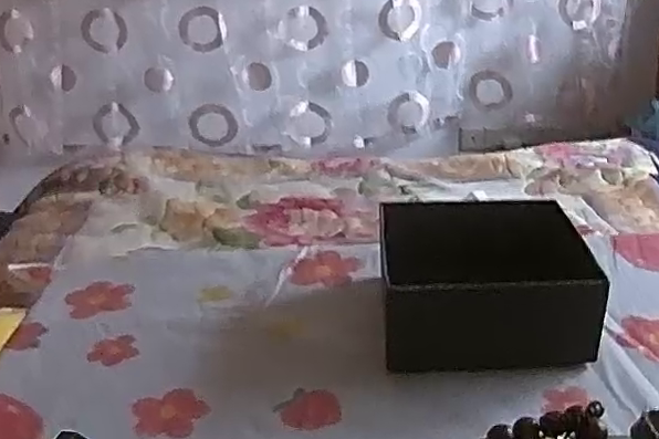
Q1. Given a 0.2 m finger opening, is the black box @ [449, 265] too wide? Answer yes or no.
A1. no

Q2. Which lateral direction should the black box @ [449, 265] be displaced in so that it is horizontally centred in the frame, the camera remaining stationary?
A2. left

